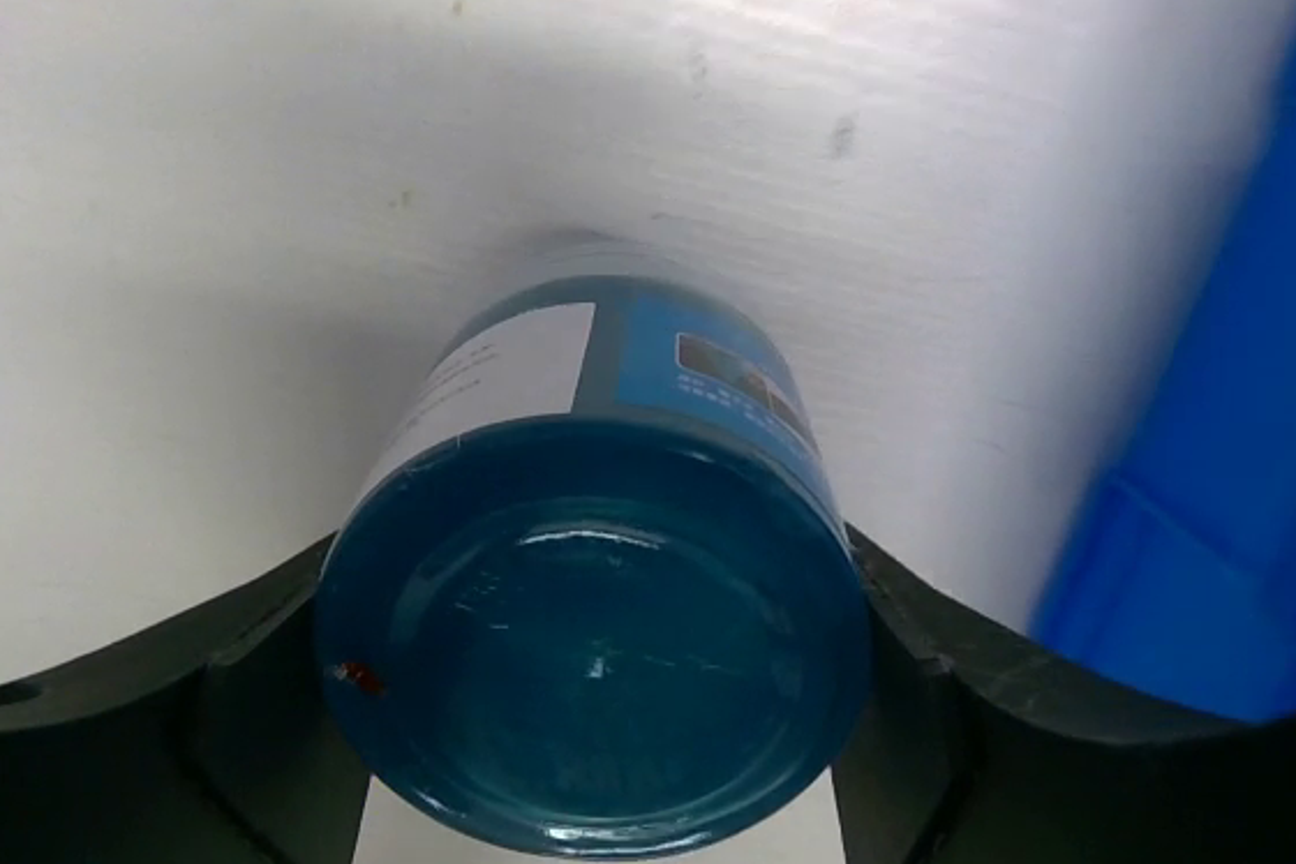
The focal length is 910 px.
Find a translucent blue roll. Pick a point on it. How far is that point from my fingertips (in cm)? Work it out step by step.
Where the fingertips would meet: at (605, 533), depth ≈ 14.9 cm
Translucent blue roll: at (599, 631), depth ≈ 10.0 cm
Forward = object depth - fingertip depth = 10.0 - 14.9 = -4.9 cm
Right of the fingertips ≈ 0.1 cm
Down from the fingertips ≈ 0.5 cm
Distance = sqrt(forward^2 + right^2 + down^2) = sqrt((-4.9)^2 + 0.1^2 + 0.5^2) = 4.9 cm
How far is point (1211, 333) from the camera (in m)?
0.180
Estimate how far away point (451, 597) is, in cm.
9.8
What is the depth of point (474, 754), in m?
0.106
